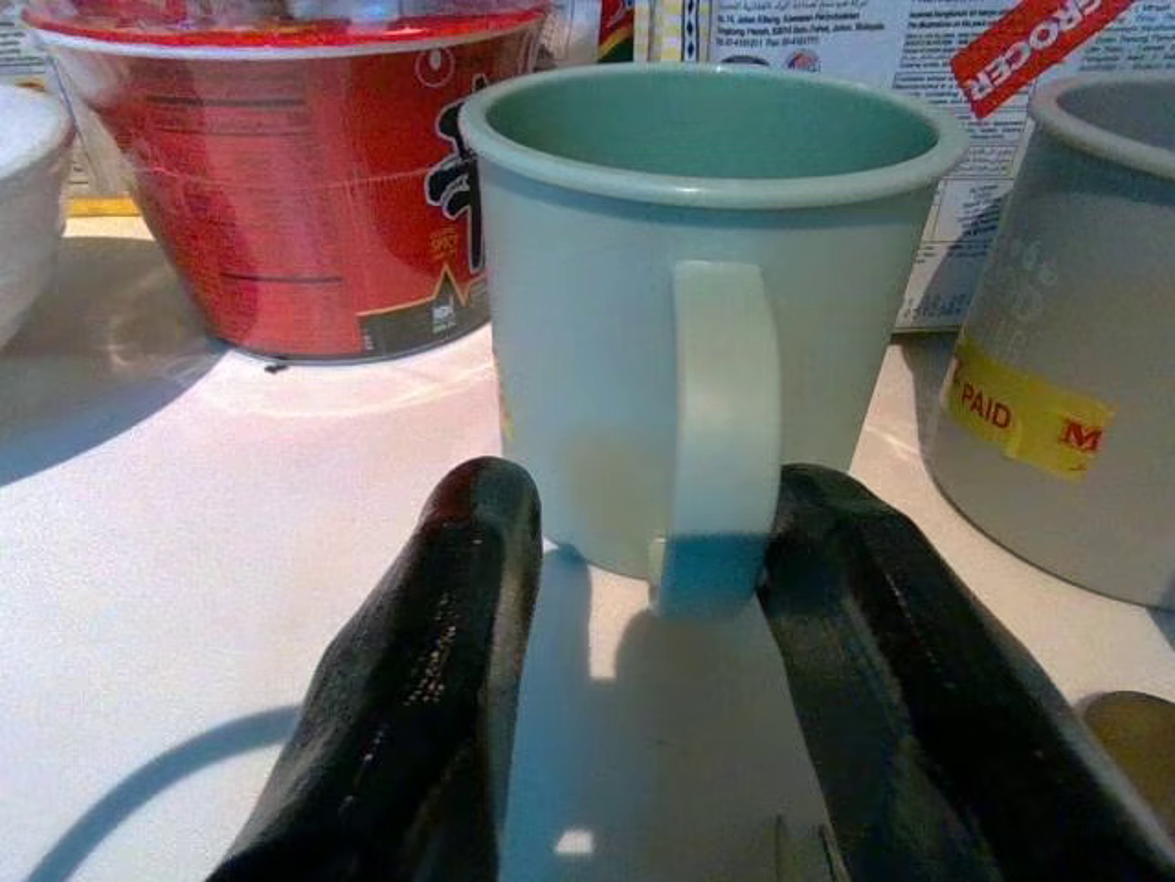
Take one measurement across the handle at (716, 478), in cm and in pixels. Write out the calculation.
Real size: about 4.5 cm
Edges: (705, 608), (736, 264)
Size in pixels = sqrt((736 - 705)^2 + (608 - 264)^2) = 345 px
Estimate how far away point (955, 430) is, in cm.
15.5
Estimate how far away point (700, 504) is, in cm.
7.7
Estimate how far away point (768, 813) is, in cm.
10.1
